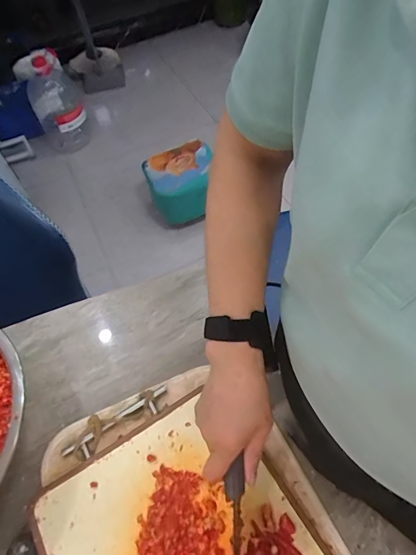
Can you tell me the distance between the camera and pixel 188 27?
6.334ft

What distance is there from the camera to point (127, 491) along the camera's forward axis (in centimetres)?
45.4

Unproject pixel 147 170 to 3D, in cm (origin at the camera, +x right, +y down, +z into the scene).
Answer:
(-21.1, -37.3, 138.1)

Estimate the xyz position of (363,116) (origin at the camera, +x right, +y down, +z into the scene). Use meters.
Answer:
(0.074, -0.076, 0.189)

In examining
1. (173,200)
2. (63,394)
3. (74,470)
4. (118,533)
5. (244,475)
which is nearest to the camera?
(244,475)

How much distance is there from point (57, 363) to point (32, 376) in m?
0.037

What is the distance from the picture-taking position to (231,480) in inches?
14.50

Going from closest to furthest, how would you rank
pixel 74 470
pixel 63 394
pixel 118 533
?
pixel 118 533, pixel 74 470, pixel 63 394

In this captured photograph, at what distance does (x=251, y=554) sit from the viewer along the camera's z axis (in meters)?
0.403

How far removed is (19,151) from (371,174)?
1.682 meters

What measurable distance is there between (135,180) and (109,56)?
0.631 m

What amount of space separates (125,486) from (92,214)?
3.633 ft

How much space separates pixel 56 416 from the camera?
525 millimetres

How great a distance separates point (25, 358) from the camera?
569 millimetres

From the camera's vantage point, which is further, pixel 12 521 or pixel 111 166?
pixel 111 166

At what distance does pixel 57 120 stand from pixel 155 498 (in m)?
1.471

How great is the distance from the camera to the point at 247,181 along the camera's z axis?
358 mm

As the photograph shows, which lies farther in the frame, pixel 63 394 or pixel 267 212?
pixel 63 394

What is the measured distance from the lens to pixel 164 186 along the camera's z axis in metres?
1.372

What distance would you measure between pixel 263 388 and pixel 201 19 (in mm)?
2186

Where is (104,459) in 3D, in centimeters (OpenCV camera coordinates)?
(-12.5, 21.9, 47.7)

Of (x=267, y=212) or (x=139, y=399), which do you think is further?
(x=139, y=399)

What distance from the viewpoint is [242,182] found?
1.161 feet
